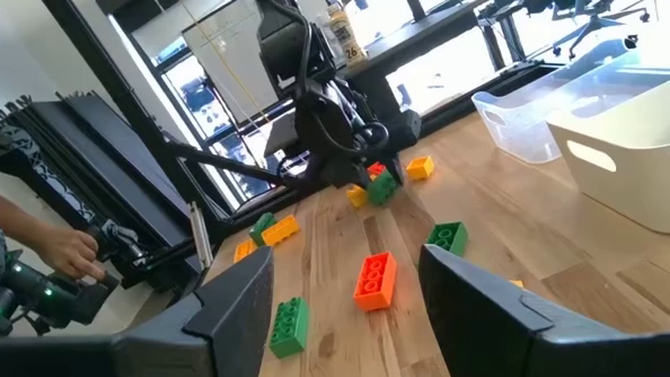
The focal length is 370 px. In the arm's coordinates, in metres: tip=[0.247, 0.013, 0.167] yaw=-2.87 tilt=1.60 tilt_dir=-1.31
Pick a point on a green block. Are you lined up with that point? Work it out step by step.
Green block: at (288, 343)
Spot straight below the gripper: below the picture
Gap right in the picture ≈ -0.133 m
Gap up in the picture ≈ 0.206 m
Picture right, in the arm's axes = (cos(yaw), sin(yaw)) = (cos(-2.87), sin(-2.87)) = (-0.963, -0.268)
Picture up, in the arm's axes = (-sin(yaw), cos(yaw)) = (0.268, -0.963)
Move = gap right * picture right + gap up * picture up = -0.133 * (-0.963, -0.268) + 0.206 * (0.268, -0.963) = (0.183, -0.163) m
Target = tip + move = (0.247, 0.013) + (0.183, -0.163) = (0.430, -0.150) m
Distance to move = sqrt(0.183^2 + (-0.163)^2) = 0.245 m
Lined up (within 0.02 m)? 0.245 >= 0.02, so no
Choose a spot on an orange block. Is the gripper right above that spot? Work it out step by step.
Orange block: at (372, 291)
Spot straight below the gripper: below the picture
Gap right in the picture ≈ -0.033 m
Gap up in the picture ≈ 0.218 m
Picture right, in the arm's axes = (cos(yaw), sin(yaw)) = (cos(-2.87), sin(-2.87)) = (-0.963, -0.268)
Picture up, in the arm's axes = (-sin(yaw), cos(yaw)) = (0.268, -0.963)
Move = gap right * picture right + gap up * picture up = -0.033 * (-0.963, -0.268) + 0.218 * (0.268, -0.963) = (0.090, -0.201) m
Target = tip + move = (0.247, 0.013) + (0.090, -0.201) = (0.337, -0.188) m
Distance to move = sqrt(0.090^2 + (-0.201)^2) = 0.220 m
Lined up (within 0.02 m)? 0.220 >= 0.02, so no
